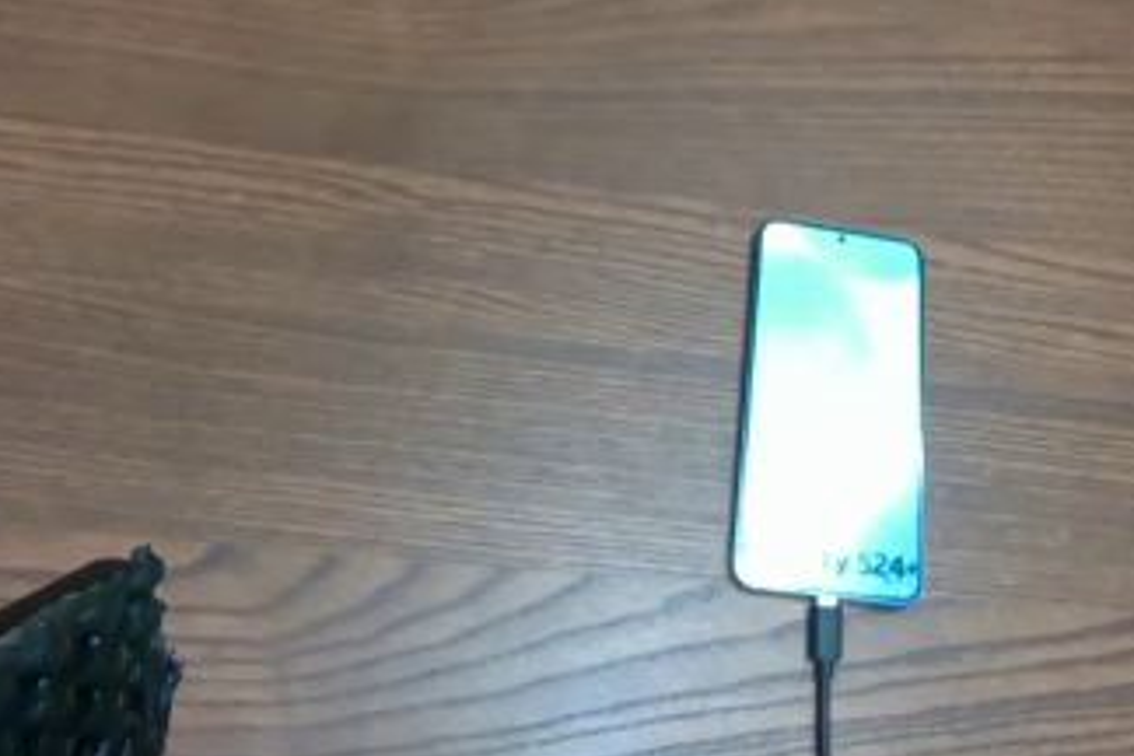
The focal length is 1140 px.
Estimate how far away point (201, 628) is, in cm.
39.2
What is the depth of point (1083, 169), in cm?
55.9
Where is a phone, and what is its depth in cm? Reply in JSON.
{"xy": [831, 470], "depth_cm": 45.8}
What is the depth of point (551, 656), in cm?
41.1
